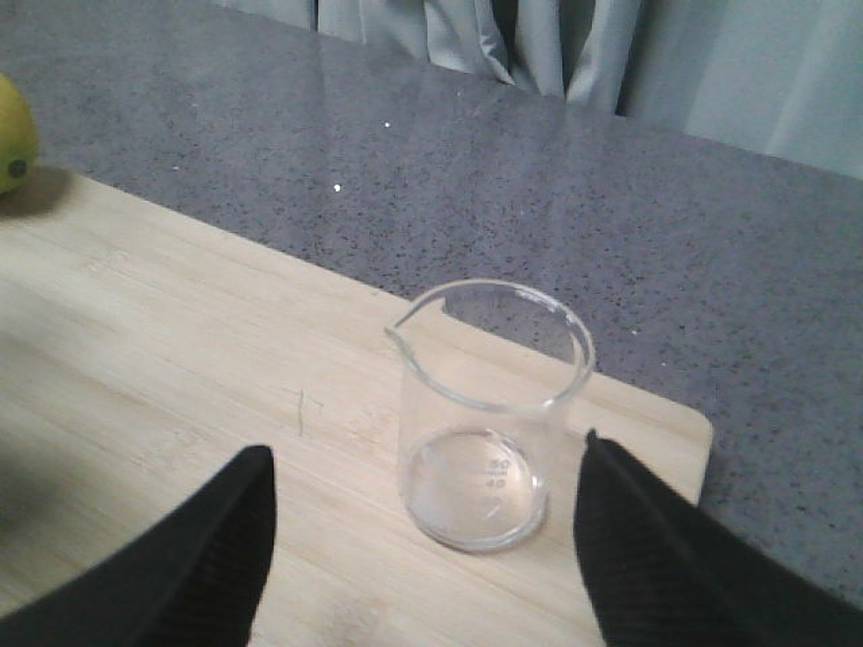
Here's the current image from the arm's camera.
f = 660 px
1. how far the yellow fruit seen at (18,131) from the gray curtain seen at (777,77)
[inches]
Looks like 18.0 inches.
